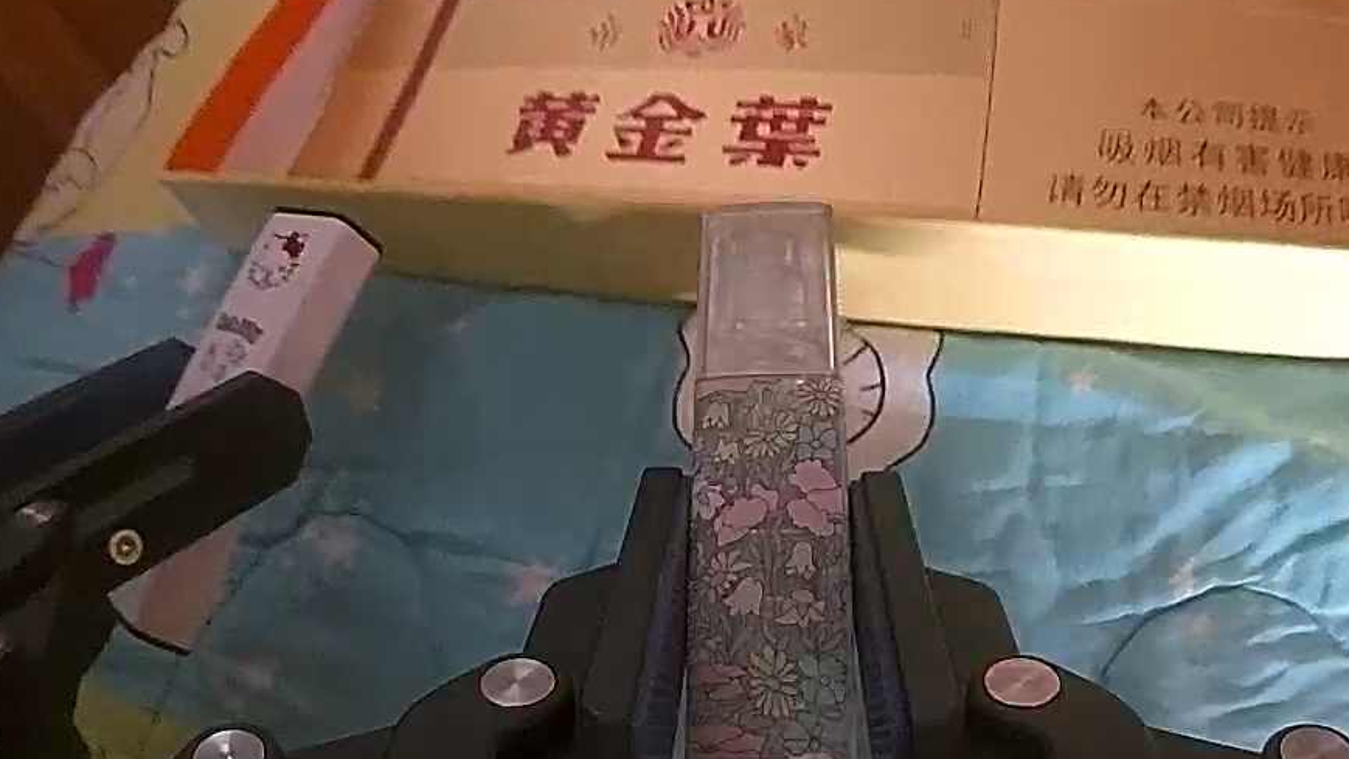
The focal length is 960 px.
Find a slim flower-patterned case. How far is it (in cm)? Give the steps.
Pixel: (770, 539)
Opposite edges: (690, 490), (848, 490)
Size in the image = 848 - 690 = 158 px
Physical size ≈ 2.0 cm
Depth = focal length × physical size / size in the image = 960 × 2.0 / 158 = 12.2 cm
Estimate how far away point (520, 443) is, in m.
0.174
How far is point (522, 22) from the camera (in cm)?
24.4
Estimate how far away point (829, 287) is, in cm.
13.4
